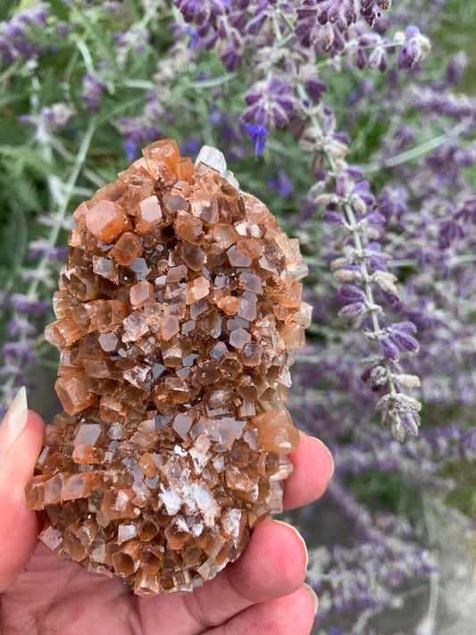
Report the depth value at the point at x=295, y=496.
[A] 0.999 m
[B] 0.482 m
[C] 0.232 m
C
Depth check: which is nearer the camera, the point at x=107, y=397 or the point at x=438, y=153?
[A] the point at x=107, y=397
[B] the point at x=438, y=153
A
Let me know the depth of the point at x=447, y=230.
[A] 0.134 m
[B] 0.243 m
B
